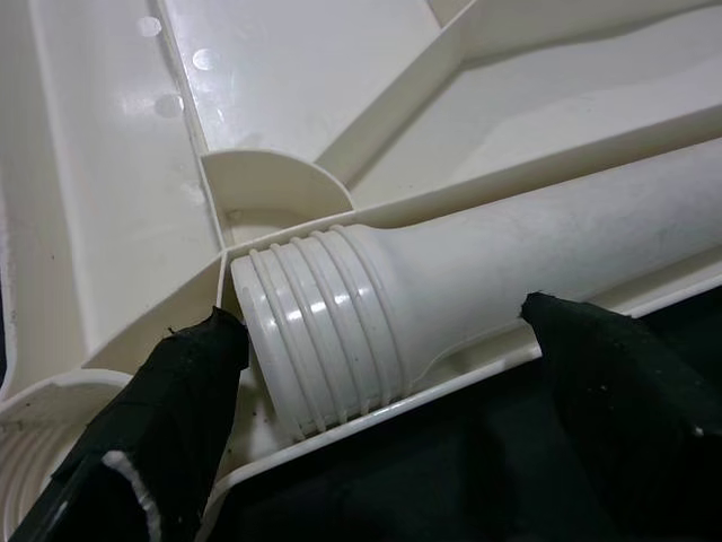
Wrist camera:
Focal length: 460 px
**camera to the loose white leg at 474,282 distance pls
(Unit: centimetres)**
10.9 cm

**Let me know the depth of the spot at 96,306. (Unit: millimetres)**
145 mm

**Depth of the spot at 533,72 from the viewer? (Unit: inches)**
7.9 in

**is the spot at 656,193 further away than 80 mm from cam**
yes

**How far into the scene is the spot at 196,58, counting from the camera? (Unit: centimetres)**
18.8 cm

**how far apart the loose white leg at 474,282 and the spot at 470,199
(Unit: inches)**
1.4 in

